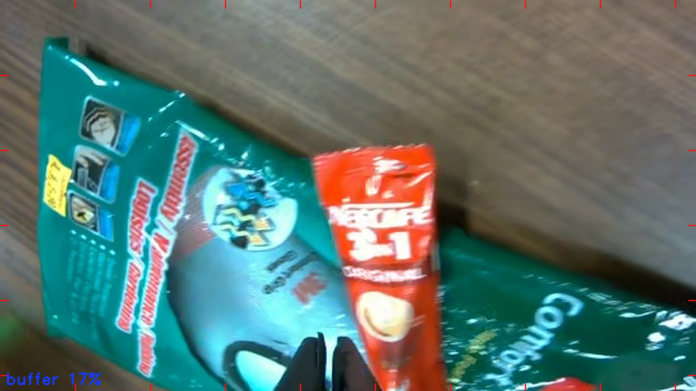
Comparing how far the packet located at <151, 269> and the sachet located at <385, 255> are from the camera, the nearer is the sachet.
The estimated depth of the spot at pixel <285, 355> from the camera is 6.0 inches.
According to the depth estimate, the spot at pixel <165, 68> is 5.7 inches from the camera.
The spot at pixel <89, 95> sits 5.3 inches from the camera.
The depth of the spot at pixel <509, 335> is 5.4 inches.
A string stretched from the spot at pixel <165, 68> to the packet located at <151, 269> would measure 2.9 inches.
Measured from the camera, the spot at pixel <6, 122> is 6.6 inches away.
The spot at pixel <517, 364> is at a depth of 5.6 inches.
